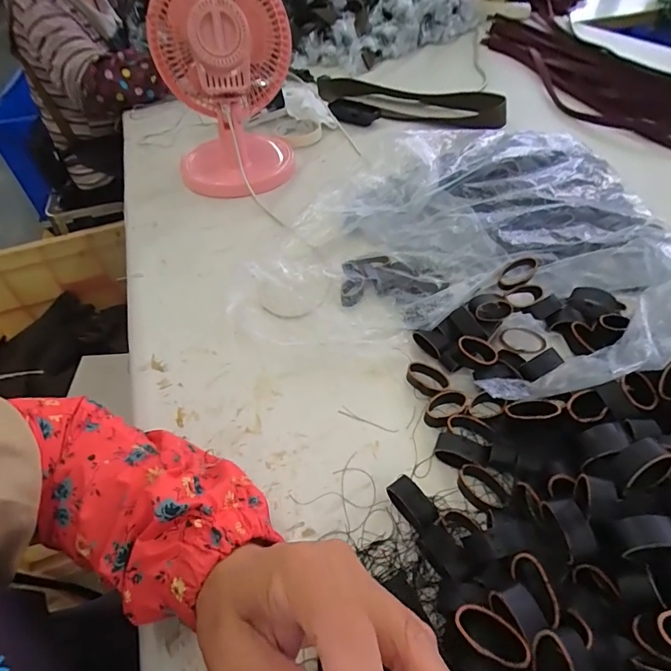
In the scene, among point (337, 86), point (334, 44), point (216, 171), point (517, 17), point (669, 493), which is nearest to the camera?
point (669, 493)

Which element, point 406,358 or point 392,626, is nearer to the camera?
point 392,626

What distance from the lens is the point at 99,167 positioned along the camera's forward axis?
107.5cm

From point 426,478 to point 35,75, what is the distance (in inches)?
44.15

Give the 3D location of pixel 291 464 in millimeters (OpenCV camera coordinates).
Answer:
(-38, 110, 362)

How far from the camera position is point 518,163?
56.1 cm

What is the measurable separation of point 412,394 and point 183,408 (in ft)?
0.71

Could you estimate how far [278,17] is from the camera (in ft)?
2.05

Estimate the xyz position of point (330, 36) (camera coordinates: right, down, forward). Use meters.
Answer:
(-0.014, -0.780, 1.092)

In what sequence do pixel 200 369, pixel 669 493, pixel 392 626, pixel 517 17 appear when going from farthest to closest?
1. pixel 517 17
2. pixel 200 369
3. pixel 669 493
4. pixel 392 626

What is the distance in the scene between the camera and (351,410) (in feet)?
1.29

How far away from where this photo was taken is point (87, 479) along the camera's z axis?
0.906ft

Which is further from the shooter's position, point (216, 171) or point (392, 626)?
point (216, 171)

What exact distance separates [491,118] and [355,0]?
693 millimetres

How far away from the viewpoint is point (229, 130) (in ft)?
2.15

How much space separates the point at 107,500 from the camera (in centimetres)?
26.4

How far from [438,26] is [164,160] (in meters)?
0.90

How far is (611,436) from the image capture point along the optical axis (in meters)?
0.32

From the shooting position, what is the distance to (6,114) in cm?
120.2

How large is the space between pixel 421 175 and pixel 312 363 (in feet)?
0.96

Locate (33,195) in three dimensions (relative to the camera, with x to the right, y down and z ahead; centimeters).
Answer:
(-97.6, -45.0, 132.3)

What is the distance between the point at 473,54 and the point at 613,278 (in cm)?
90.2

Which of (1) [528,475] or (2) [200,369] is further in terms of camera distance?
(2) [200,369]
